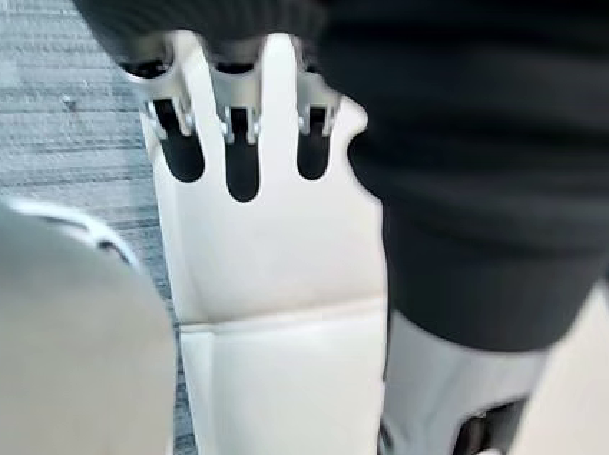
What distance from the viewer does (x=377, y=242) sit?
0.29 metres

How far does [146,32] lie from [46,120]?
0.62 meters

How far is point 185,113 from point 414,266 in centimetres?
11.1

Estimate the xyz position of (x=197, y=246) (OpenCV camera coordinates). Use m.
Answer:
(-0.081, 0.014, 0.322)

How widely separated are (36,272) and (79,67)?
0.60 m

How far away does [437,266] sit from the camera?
6.2 centimetres

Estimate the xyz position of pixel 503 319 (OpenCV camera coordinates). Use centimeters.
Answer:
(2.8, 1.3, 6.1)

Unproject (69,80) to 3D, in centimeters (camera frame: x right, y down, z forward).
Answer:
(-33.4, -20.8, 62.3)

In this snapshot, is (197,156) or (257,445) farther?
(257,445)

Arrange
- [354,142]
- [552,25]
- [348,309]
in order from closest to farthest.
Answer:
[552,25]
[354,142]
[348,309]

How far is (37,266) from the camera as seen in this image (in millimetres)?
141

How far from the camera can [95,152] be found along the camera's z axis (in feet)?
2.01

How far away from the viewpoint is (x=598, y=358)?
1.107ft

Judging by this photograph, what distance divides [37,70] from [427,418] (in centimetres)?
71.1

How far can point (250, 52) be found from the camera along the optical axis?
0.12m

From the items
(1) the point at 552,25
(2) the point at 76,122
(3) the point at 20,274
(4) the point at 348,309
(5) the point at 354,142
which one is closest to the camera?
(1) the point at 552,25

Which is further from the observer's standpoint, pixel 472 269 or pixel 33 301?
pixel 33 301

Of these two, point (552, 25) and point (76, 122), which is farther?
point (76, 122)

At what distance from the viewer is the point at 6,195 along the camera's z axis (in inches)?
21.79

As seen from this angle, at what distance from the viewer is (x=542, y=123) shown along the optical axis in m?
0.05

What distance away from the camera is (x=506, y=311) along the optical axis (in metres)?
0.06

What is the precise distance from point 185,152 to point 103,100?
560mm
